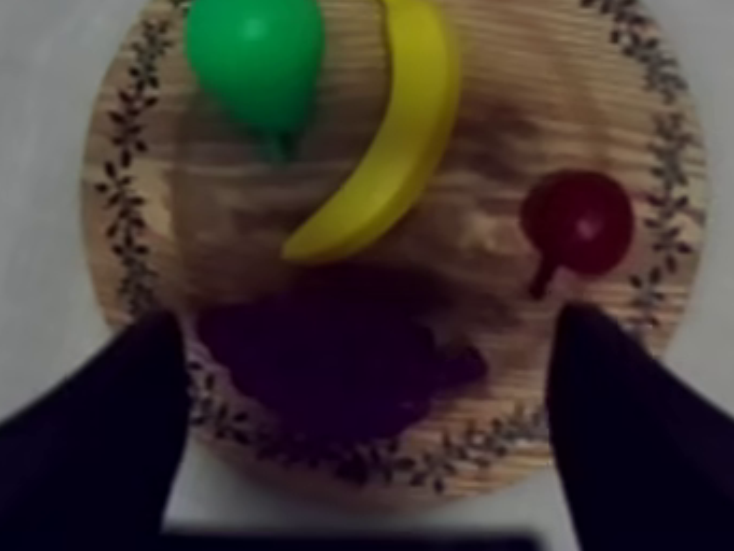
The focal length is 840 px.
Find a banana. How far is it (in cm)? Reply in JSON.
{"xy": [373, 199], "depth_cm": 37.0}
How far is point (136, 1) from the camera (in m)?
0.421
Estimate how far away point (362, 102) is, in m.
0.409
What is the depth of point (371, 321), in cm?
35.6
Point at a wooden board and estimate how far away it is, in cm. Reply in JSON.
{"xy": [575, 89], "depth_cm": 40.3}
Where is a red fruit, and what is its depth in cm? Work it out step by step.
Position in the image: (575, 205)
Edge pixels: (571, 170), (584, 274)
Size in pixels = sqrt((584 - 571)**2 + (274 - 170)**2) = 105 px
Actual size ~ 4.8 cm
Distance = focal length * actual size / size in pixels = 840 * 4.8 / 105 = 38.4 cm
